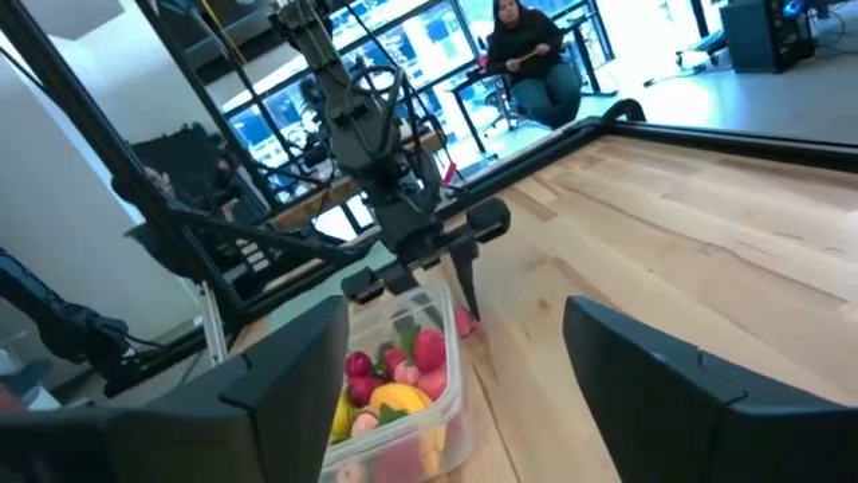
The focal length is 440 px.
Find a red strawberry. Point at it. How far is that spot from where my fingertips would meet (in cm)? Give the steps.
Where the fingertips would meet: at (469, 315), depth ≈ 10.9 cm
Red strawberry: at (431, 348), depth ≈ 36.1 cm
Ahead = object depth - fingertip depth = 36.1 - 10.9 = 25.2 cm
Right of the fingertips ≈ -0.7 cm
Down from the fingertips ≈ 7.0 cm
Distance = √(ahead² + right² + down²) = √(25.2² + (-0.7)² + 7.0²) = 26.2 cm
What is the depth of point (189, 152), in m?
2.605
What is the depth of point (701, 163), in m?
0.505
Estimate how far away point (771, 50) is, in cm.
294.8
